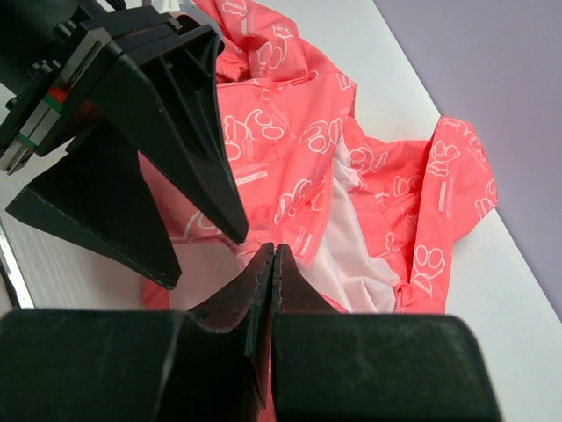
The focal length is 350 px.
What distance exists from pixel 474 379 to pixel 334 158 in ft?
1.370

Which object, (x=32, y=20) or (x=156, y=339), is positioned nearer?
(x=156, y=339)

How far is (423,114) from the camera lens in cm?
63.6

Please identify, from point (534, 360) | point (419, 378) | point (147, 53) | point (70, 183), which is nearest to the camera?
point (419, 378)

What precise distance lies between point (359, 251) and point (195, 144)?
0.911 ft

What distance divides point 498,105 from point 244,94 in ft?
1.577

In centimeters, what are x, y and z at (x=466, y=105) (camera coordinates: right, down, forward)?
(33.1, -19.3, 63.5)

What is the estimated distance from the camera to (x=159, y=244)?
17.8 centimetres

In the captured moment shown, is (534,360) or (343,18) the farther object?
(343,18)

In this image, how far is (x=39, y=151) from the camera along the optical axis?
137 mm

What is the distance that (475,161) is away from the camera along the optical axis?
49.2 cm

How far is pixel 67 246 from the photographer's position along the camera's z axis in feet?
0.919

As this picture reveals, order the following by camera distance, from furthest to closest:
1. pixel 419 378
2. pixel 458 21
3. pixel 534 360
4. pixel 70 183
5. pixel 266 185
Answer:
pixel 458 21, pixel 534 360, pixel 266 185, pixel 70 183, pixel 419 378

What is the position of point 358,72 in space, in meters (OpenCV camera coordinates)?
(0.120, -0.231, 0.583)

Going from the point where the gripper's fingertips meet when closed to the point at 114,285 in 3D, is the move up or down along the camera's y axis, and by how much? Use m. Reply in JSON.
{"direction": "down", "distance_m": 0.045}

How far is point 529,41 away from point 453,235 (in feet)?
1.161

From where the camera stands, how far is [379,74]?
61.4cm

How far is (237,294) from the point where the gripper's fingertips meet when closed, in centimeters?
6.0

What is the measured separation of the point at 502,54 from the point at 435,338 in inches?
27.25

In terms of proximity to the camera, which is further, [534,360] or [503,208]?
[503,208]

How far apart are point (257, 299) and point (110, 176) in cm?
12.8

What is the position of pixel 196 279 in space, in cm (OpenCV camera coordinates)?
(-8.6, 6.5, 32.2)

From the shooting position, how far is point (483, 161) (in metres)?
0.502

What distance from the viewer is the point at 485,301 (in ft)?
1.727

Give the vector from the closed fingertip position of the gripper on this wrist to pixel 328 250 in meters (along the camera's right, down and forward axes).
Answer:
(0.050, 0.026, 0.227)

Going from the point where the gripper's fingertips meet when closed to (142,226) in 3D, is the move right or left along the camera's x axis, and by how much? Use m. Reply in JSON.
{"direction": "left", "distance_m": 0.069}

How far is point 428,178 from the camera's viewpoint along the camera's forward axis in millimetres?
469
